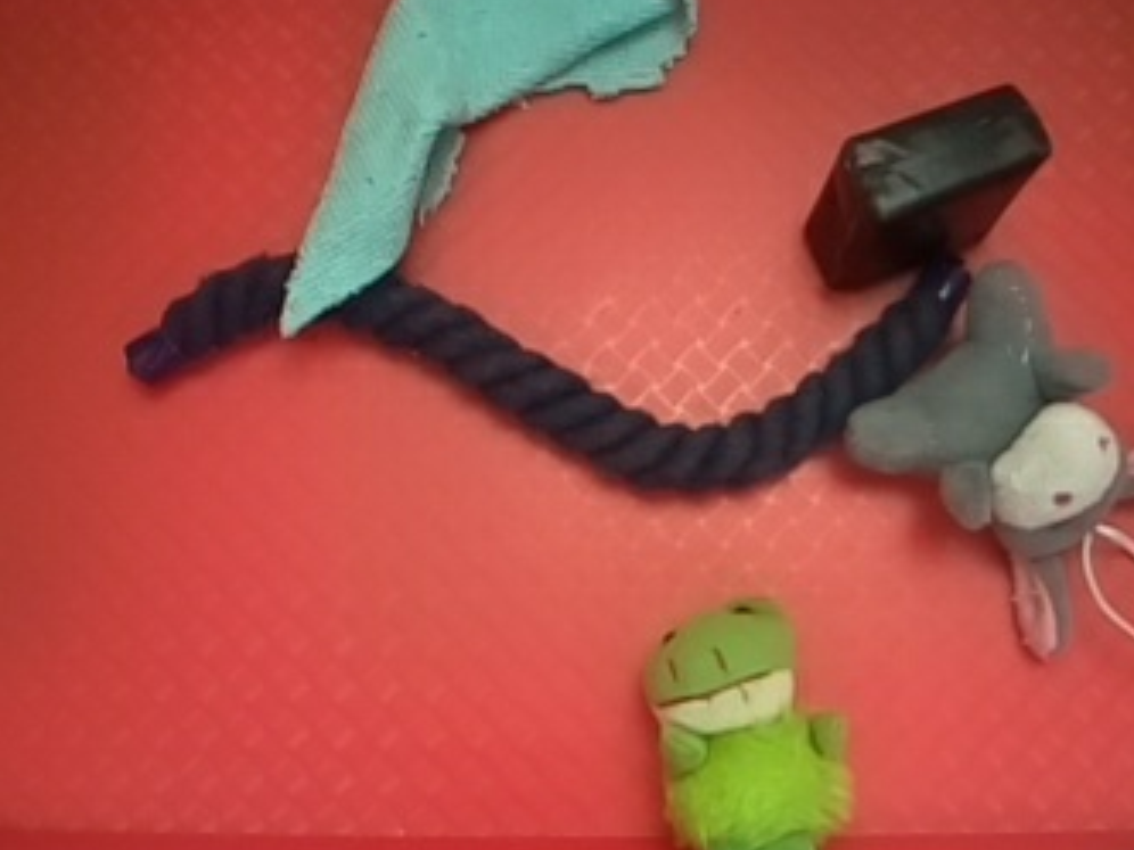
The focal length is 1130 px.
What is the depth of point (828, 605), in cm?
29.0
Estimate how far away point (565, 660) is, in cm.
28.8
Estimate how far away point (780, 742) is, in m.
0.257
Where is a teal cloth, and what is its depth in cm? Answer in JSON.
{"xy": [466, 83], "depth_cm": 28.8}
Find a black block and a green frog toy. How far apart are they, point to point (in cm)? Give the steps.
Black block: pixel (923, 189), depth ≈ 25.6 cm
Green frog toy: pixel (742, 752), depth ≈ 25.5 cm
Offset across the image ≈ 13.5 cm
Depth offset = 25.6 − 25.5 = 0.1 cm
Straight-line distance = √(offset across the image² + depth offset²) = √(13.5² + 0.1²) = 13.5 cm
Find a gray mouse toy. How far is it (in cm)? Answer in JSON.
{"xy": [1016, 435], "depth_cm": 26.5}
